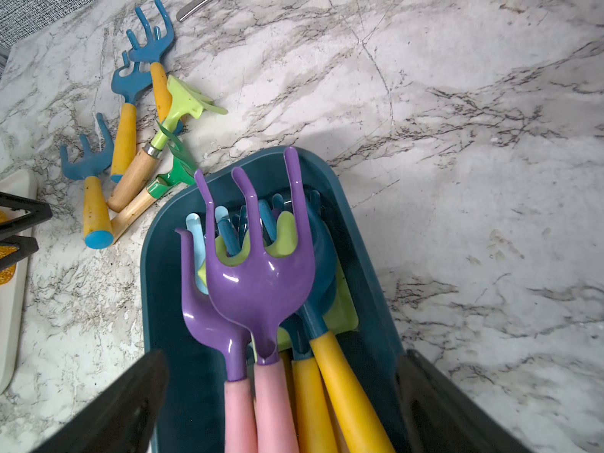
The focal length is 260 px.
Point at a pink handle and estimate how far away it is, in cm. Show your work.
Position in the image: (276, 430)
Edge pixels: (256, 414), (290, 409)
Size in the image = √((290 − 256)² + (414 − 409)²) = 34 px
Actual size ≈ 1.9 cm
Distance from the camera = focal length × actual size ÷ size in the image = 260 × 1.9 ÷ 34 = 14.5 cm
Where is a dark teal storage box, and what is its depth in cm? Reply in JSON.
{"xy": [189, 427], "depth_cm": 18.9}
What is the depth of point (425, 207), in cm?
20.2
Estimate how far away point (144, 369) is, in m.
0.083
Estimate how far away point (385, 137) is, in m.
0.228
